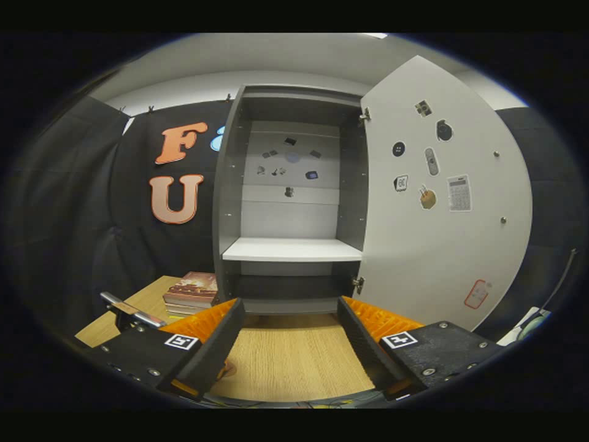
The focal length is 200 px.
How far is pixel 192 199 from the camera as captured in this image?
2.941ft

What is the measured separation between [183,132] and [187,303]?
98.3 cm

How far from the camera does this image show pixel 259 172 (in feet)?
2.513

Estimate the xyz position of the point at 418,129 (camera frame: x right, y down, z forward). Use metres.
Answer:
(0.224, -0.187, 0.262)

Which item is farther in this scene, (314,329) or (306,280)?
(306,280)

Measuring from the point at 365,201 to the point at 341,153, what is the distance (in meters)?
0.343

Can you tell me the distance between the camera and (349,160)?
667 mm

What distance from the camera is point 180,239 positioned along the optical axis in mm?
907

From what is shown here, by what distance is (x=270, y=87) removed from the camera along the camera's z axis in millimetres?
481

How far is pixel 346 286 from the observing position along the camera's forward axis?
0.652m

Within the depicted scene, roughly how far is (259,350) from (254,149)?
828 mm

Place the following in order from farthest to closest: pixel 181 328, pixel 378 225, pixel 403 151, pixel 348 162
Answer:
1. pixel 348 162
2. pixel 378 225
3. pixel 403 151
4. pixel 181 328

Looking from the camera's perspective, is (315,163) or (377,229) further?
(315,163)

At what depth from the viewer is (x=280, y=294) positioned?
25.75 inches

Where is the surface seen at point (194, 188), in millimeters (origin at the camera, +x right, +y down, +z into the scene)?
(-511, -190, 892)

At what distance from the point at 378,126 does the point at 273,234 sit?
0.599 metres

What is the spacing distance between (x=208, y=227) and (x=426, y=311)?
95.9 centimetres

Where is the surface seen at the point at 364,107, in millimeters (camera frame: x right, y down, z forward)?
(212, -389, 471)

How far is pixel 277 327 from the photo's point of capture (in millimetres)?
551

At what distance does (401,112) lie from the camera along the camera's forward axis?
0.299 m

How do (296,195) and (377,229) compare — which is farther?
(296,195)

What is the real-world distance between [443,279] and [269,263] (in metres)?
0.706

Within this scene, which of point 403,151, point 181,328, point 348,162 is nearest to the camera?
point 181,328
